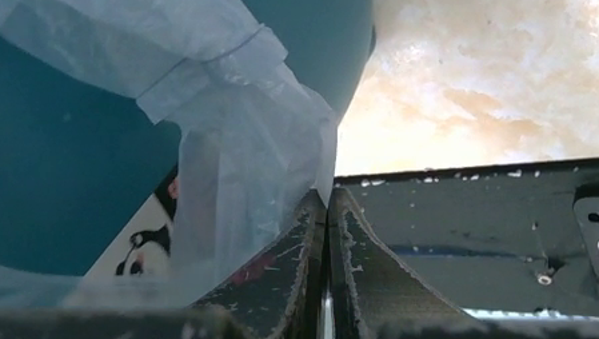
The range from the camera to the spot at [586, 288] is thirteen inches.
The distance between the lens and the spot at [420, 264] is sixteen inches.
Taking depth into account, the spot at [274, 278] and the spot at [586, 288] are twelve inches apart.
The estimated depth of the spot at [522, 216] from the camera is thirteen inches.
The spot at [256, 302] appears at a camera distance of three inches.
The estimated depth of the spot at [274, 278] from the camera is four inches.
In terms of distance to the camera, between the spot at [427, 8] and the spot at [530, 248] the larger belongs to the spot at [530, 248].
